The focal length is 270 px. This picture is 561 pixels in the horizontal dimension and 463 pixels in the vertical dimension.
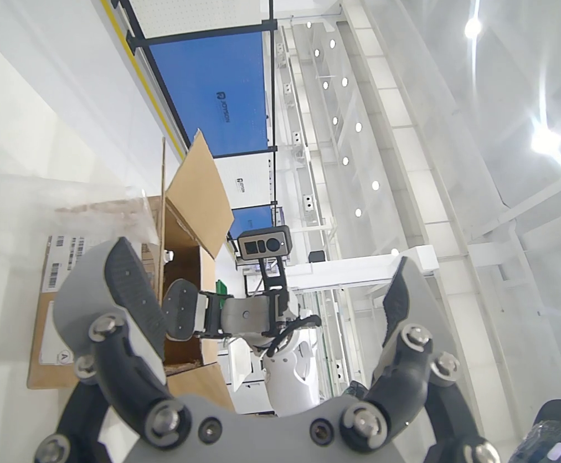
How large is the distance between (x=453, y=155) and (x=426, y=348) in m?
5.700

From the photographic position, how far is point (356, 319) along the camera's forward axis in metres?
6.531

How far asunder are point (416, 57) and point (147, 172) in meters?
5.463

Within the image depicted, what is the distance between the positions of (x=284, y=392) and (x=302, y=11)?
7.574 meters

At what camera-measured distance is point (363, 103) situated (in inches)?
250.60

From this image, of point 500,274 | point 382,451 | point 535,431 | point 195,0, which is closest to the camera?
point 382,451

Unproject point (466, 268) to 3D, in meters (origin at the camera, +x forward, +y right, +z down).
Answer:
(4.717, 3.262, 0.662)

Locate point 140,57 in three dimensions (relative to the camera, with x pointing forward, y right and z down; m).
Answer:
(2.152, -1.173, -1.458)

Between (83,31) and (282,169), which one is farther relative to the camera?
(282,169)

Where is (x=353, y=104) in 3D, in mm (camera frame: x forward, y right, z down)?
(6600, 1749, -3079)

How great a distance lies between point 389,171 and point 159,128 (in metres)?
4.936

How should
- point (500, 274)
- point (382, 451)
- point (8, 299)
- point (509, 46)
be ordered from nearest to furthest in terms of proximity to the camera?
point (382, 451) → point (8, 299) → point (509, 46) → point (500, 274)

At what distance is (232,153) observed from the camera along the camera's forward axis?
3.323 meters

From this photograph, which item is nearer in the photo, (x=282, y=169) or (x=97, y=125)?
(x=97, y=125)

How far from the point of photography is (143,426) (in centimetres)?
6.0

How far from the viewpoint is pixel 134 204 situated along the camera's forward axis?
353mm

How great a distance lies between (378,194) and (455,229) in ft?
6.267

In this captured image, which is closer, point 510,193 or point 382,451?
point 382,451

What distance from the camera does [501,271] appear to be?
14.035 ft

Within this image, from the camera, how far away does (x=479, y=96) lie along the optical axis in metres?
4.023

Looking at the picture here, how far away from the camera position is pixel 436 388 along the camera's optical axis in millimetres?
75

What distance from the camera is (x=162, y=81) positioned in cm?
235.5

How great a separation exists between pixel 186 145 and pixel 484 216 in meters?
4.637
